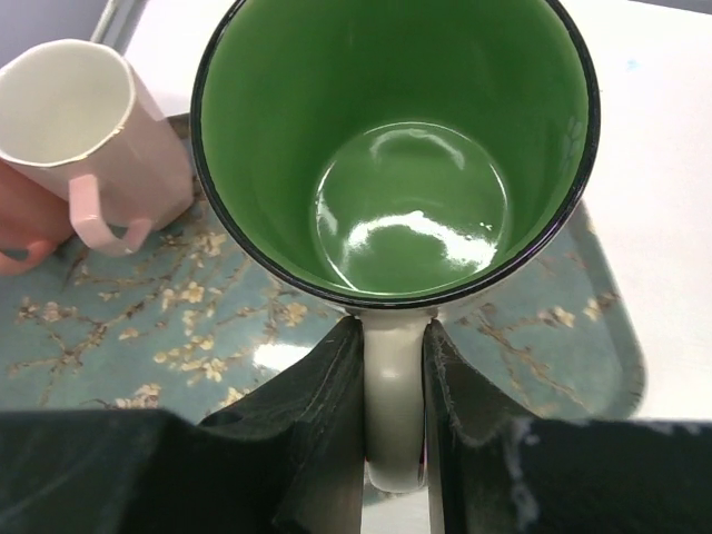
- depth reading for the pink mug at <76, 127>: 30.1 centimeters
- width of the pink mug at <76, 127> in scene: 7.8 centimeters
